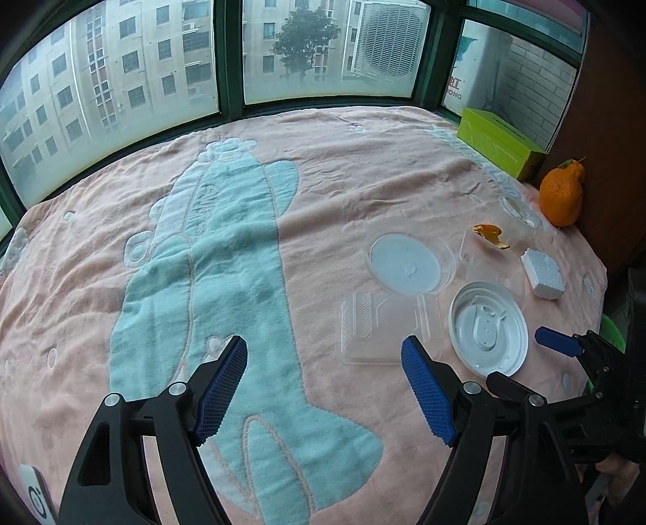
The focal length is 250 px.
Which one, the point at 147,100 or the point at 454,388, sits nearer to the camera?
the point at 454,388

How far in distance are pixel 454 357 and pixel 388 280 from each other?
9.3 centimetres

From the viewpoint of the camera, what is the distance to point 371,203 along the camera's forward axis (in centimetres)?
28.3

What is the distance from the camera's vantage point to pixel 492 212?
1.024 ft

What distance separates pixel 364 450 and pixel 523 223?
302 millimetres

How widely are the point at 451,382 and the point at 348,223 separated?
211mm

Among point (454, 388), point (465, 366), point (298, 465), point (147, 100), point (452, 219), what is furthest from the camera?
point (147, 100)

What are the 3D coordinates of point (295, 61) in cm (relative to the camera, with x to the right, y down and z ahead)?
(-6.3, -49.8, 41.8)

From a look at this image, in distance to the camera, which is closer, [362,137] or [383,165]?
[383,165]

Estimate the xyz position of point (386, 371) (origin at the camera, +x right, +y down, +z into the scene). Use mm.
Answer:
(49, 73, 175)

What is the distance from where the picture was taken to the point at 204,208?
271 mm

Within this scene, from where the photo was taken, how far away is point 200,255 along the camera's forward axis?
0.218 metres

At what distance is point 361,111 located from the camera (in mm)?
502

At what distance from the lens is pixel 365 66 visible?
49.6cm

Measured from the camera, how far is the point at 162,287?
20.2 cm

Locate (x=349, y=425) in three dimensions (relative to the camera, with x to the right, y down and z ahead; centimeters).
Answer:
(1.9, 10.5, 15.0)

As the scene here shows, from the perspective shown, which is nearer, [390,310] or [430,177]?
[390,310]

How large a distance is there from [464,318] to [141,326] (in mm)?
296

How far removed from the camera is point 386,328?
196 millimetres

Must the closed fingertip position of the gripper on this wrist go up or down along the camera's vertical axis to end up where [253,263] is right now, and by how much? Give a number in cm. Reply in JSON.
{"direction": "up", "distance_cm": 4.5}

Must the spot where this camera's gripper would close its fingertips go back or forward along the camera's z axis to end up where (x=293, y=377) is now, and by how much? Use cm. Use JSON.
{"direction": "forward", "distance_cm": 3.9}

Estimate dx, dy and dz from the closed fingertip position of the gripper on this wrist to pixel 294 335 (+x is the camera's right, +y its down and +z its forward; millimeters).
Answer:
(-21, 13, 58)

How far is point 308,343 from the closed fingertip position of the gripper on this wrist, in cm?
5.9

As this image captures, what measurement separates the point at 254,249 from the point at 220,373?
0.167m

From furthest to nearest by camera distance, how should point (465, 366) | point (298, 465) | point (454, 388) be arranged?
point (465, 366), point (298, 465), point (454, 388)

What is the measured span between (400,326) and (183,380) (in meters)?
0.181

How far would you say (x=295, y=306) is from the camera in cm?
20.3
